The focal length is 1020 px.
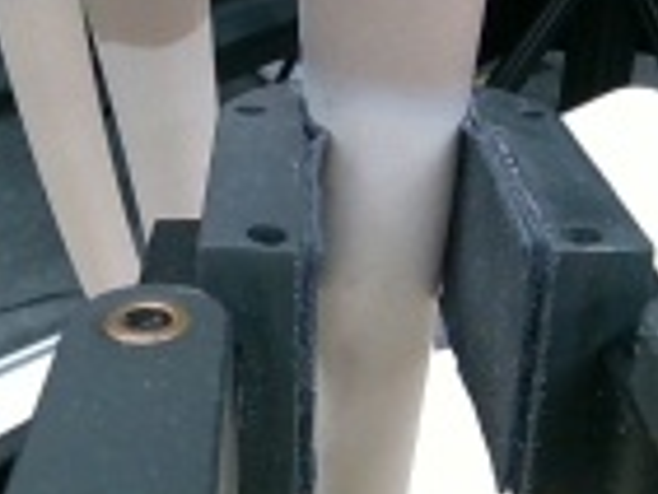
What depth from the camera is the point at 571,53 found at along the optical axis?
1.582m

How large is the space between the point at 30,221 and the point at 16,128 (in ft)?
0.892

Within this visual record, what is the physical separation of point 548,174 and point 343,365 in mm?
37

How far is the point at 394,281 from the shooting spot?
0.356ft

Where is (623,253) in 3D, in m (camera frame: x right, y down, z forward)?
(0.023, 0.000, 0.080)

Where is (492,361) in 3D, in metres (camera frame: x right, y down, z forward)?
(0.015, 0.010, 0.092)

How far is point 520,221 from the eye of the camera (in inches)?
3.34

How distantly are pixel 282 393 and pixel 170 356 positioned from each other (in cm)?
1.4

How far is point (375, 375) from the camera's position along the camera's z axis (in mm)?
117

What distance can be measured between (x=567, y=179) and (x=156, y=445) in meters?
0.045

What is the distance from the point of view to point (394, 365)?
0.117 m

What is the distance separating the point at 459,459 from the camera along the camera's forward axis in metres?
0.436

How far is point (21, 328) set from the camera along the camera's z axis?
4.617 ft

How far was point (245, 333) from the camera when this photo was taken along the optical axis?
81 mm

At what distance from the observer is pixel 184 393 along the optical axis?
0.068 meters

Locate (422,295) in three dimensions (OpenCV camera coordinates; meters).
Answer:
(0.010, 0.005, 0.112)
